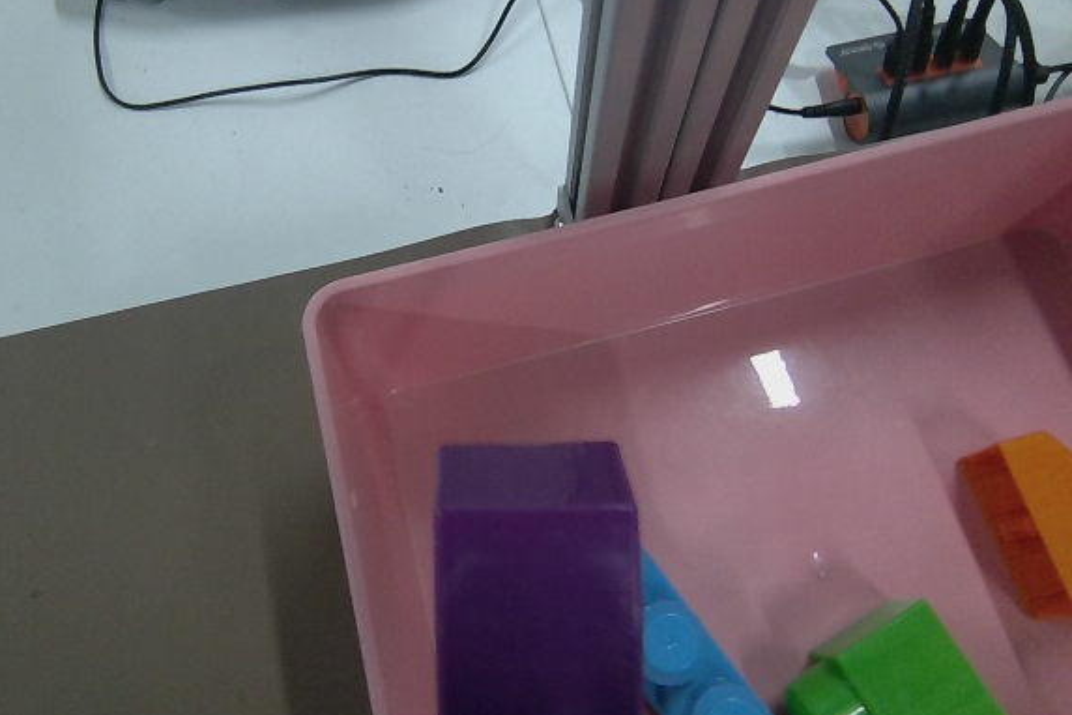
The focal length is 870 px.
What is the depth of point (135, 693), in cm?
33.5
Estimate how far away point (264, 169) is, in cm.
54.5
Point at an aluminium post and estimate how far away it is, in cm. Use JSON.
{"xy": [717, 10], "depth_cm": 24.5}
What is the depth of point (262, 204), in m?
0.535
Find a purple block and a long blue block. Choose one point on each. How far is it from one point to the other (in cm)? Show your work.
Purple block: at (541, 599), depth ≈ 11.1 cm
Long blue block: at (696, 684), depth ≈ 30.2 cm
Difference in the image plane ≈ 11.5 cm
Depth difference = 30.2 - 11.1 = 19.1 cm
Total distance = √(difference in the image plane² + depth difference²) = √(11.5² + 19.1²) = 22.3 cm
